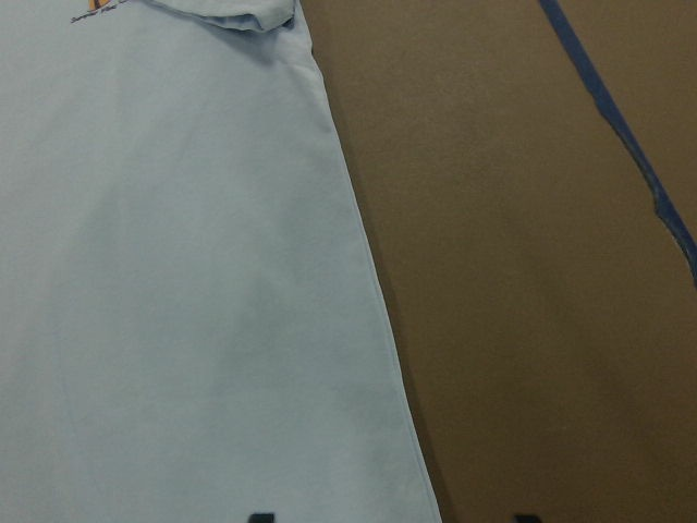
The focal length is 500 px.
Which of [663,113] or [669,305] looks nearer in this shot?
[669,305]

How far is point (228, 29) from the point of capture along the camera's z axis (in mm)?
361

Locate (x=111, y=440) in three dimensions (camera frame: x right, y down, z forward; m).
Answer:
(-0.130, 0.099, 0.275)

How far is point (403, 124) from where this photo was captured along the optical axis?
30.7 cm

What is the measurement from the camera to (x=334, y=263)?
0.933 ft

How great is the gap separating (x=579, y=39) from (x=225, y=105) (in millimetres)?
226

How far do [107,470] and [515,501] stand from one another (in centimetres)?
21.0

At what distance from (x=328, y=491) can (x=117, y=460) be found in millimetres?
118

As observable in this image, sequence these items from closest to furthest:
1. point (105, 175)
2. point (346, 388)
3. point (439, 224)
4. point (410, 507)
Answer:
1. point (410, 507)
2. point (346, 388)
3. point (439, 224)
4. point (105, 175)

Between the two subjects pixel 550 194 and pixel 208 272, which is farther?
pixel 208 272

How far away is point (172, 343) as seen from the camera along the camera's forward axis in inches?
11.29

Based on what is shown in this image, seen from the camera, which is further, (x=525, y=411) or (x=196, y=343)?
(x=196, y=343)

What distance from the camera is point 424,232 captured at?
281 millimetres

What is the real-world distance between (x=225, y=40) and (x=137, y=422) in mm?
260

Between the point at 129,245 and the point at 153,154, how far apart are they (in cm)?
6.5

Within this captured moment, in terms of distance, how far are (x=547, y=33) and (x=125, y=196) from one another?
0.285 metres

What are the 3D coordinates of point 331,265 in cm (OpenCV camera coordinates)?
(-1.0, 0.3, 28.4)

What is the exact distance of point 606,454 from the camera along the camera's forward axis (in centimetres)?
22.8

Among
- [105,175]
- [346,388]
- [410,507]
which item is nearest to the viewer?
[410,507]

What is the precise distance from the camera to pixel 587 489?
22.5cm

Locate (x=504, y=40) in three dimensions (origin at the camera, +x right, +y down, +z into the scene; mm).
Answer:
(96, -136, 312)

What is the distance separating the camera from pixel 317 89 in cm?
32.7

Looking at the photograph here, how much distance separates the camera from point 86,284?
0.311m
